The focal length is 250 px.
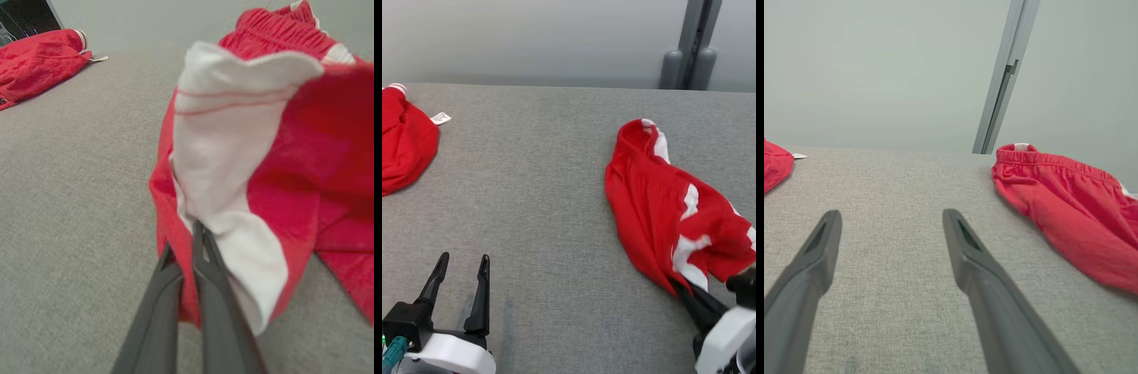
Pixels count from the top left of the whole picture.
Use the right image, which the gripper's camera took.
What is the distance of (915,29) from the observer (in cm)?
59.2

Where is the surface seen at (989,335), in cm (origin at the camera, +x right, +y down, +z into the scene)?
(1.0, 3.8, 6.7)

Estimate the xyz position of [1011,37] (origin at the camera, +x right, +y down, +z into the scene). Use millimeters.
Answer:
(143, -359, 662)

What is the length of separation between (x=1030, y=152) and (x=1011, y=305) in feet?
0.900

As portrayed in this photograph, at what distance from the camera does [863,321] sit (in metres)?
0.164

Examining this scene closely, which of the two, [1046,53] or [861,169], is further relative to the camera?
[1046,53]

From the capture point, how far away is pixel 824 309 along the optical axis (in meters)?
0.164

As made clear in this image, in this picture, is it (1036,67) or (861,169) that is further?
(1036,67)

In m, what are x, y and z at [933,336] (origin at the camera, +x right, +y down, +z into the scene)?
(-0.011, 0.102, 0.169)

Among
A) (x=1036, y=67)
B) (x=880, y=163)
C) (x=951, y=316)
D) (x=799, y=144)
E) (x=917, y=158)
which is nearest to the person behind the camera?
(x=951, y=316)

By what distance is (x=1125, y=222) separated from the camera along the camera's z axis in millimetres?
253

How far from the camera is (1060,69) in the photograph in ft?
2.405

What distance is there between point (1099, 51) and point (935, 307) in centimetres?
79.2

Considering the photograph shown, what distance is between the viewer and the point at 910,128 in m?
0.711

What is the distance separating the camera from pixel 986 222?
283 mm

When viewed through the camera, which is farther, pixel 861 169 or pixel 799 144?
pixel 799 144

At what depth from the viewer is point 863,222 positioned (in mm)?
244

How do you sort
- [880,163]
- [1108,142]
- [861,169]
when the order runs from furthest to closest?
[1108,142] > [880,163] > [861,169]

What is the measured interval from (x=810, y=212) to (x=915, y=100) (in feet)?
1.659

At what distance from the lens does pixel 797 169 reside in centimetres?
31.3

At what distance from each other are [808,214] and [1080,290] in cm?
25.8

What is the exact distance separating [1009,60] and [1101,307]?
0.630 m

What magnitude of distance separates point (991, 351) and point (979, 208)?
0.240 meters
